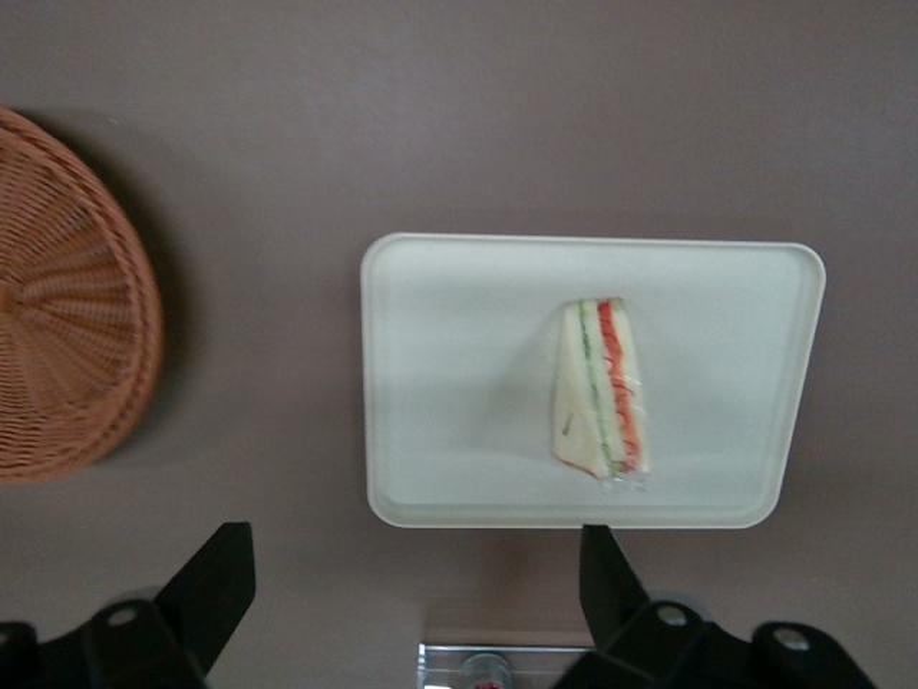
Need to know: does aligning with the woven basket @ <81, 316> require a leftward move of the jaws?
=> Yes.
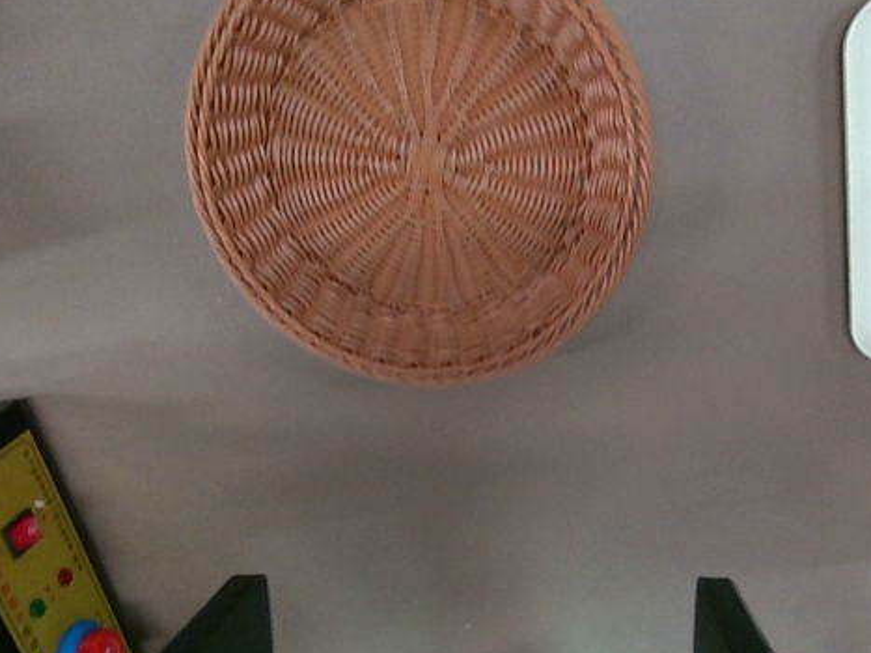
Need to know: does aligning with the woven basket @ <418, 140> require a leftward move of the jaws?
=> Yes.
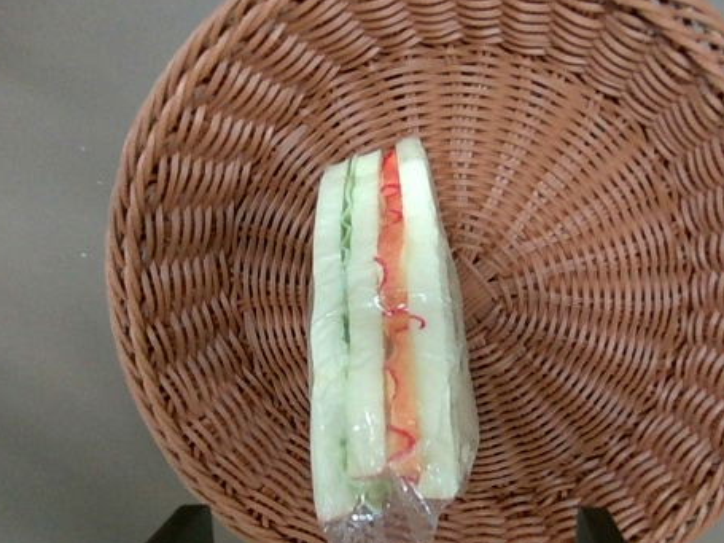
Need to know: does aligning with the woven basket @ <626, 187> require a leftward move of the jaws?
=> No.
